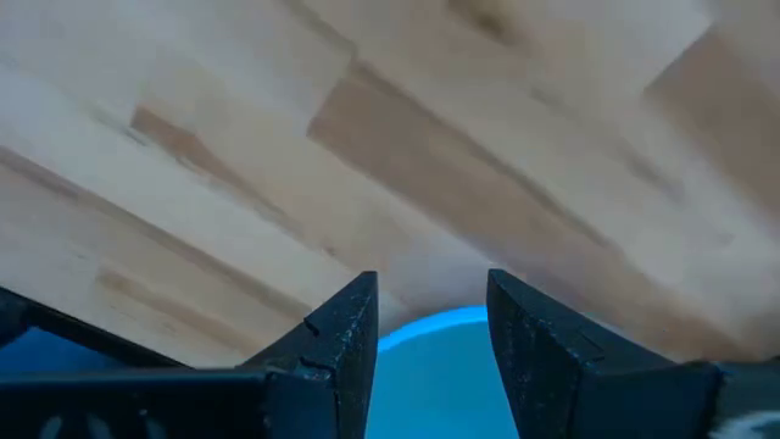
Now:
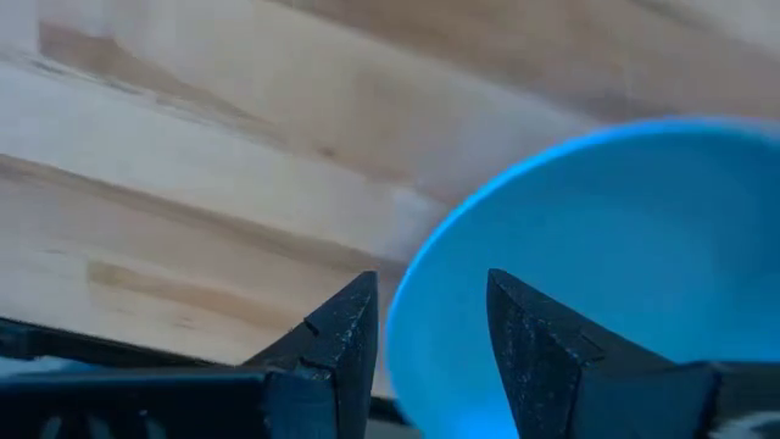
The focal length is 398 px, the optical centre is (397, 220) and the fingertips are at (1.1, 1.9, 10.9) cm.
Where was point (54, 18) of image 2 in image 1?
[149, 105]
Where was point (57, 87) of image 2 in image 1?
[137, 152]
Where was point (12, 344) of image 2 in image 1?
[4, 311]
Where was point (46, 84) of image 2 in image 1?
[126, 146]
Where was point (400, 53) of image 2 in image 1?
[403, 203]
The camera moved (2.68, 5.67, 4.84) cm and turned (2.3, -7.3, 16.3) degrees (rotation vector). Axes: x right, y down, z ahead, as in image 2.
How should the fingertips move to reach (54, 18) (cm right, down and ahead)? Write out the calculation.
Same point in image 1: (149, 105)
Lens distortion: small
Without the rotation = (149, 105) rotated by (-2.3, 7.3, -16.3) degrees = (198, 191)
Disparity in y = 191 - 18 = 173 px
Pixels from centre = 191 - 220 = -29 px
Depth = (focal length * move down - pixels from centre * move ahead) / disparity = (398 * 5.67 - (-29) * 4.84) / 173 = (2256.66 - (-140.36)) / 173 = 2397.02 / 173 = 13.9 cm
Right of the camera ~ -12.2 cm
Down from the camera ~ -7.1 cm
From the fingertips = (right, down, depth) - fingertips = (-12.2, -7.1, 13.9) - (1.1, 1.9, 10.9) = (-13.3, -9.0, 3.0) cm
Between the fingers? no
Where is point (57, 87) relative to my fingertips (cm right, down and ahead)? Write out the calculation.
Same point in image 1: (137, 152)
Lens distortion: small
Without the rotation = (137, 152) rotated by (-2.3, 7.3, -16.3) degrees = (199, 236)
Disparity in y = 236 - 87 = 149 px
Pixels from centre = 236 - 220 = 16 px
Depth = (focal length * move down - pixels from centre * move ahead) / disparity = (398 * 5.67 - 16 * 4.84) / 149 = (2256.66 - 77.44) / 149 = 2179.22 / 149 = 14.6 cm
Right of the camera ~ -12.7 cm
Down from the camera ~ -5.0 cm
From the fingertips = (right, down, depth) - fingertips = (-12.7, -5.0, 14.6) - (1.1, 1.9, 10.9) = (-13.8, -6.9, 3.7) cm
Between the fingers? no
